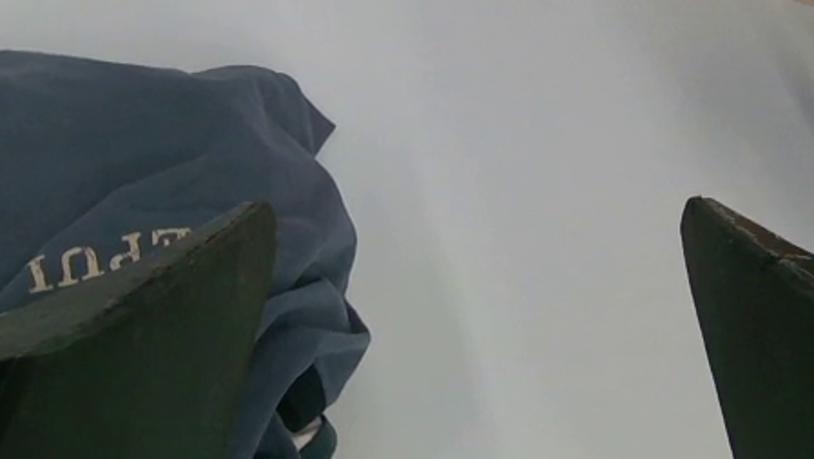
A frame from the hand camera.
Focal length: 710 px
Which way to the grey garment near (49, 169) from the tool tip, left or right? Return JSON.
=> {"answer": "left"}
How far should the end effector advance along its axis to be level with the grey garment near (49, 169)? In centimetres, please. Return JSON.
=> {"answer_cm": 11.4}
